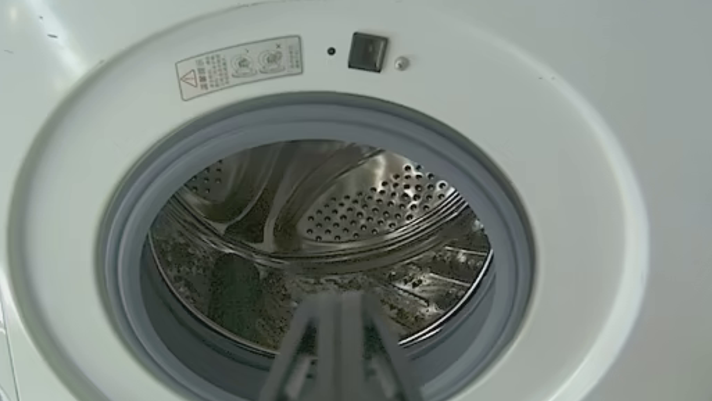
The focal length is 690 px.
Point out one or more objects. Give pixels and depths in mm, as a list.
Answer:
- washing machine [697, 132]: 452 mm

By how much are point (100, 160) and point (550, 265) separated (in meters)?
0.336

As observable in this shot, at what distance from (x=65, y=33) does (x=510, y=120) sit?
0.277 m

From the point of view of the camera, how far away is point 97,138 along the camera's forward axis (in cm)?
45.3

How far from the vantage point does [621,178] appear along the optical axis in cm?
48.1

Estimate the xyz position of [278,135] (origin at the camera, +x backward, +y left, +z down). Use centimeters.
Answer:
(-46.5, 5.3, -4.3)

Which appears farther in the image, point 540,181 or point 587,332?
point 587,332

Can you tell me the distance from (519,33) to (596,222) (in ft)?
0.548

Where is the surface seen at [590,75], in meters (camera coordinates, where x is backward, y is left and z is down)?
(-0.426, -0.138, -0.073)

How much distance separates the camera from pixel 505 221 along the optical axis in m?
0.504

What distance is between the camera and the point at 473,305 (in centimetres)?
59.8

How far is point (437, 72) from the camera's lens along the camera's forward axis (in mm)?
443

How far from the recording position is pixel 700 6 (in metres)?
0.409

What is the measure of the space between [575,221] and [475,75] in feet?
0.457

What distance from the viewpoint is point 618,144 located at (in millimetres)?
454

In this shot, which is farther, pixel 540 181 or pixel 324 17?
pixel 540 181

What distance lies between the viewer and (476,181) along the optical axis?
48.4cm
